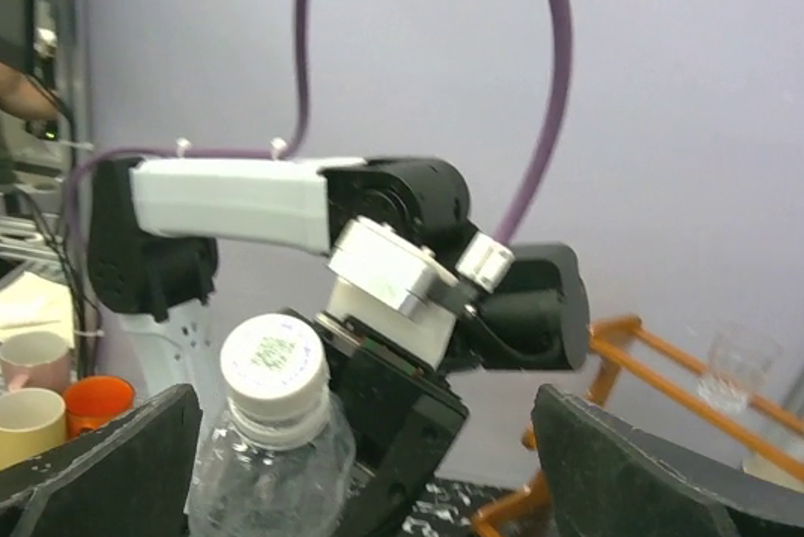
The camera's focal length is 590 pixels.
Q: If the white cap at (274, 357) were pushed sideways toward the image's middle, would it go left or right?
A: Right.
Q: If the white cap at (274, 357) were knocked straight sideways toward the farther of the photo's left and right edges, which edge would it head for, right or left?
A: Right.
